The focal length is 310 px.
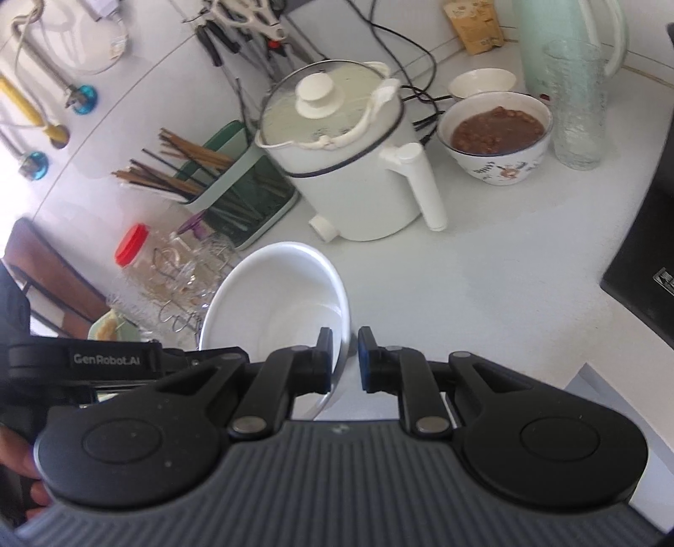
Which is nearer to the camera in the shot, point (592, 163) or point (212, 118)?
point (592, 163)

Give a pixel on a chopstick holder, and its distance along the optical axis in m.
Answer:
[228, 189], 0.477 m

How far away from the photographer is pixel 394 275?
14.31 inches

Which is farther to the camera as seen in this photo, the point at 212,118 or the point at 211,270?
the point at 212,118

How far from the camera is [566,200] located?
29.8 cm

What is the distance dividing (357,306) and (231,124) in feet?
1.283

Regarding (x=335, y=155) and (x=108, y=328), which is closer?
(x=335, y=155)

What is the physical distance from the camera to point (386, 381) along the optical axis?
9.6cm

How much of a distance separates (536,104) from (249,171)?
1.455 ft

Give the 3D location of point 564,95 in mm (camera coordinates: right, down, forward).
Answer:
(266, -197, 261)

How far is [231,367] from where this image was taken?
0.084 m

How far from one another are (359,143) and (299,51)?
0.250 meters

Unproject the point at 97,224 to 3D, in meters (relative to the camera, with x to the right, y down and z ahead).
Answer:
(-0.479, -0.070, 0.467)

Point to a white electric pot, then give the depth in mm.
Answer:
(350,168), 310 mm

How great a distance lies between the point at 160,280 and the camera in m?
0.422

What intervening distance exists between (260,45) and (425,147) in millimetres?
310

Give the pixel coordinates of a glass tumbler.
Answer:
[577, 110]

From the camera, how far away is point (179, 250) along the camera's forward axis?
42.2 centimetres

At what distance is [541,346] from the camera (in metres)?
0.235

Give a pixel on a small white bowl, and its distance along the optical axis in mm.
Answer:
(482, 82), 416 mm

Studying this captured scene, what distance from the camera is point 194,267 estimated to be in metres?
0.347
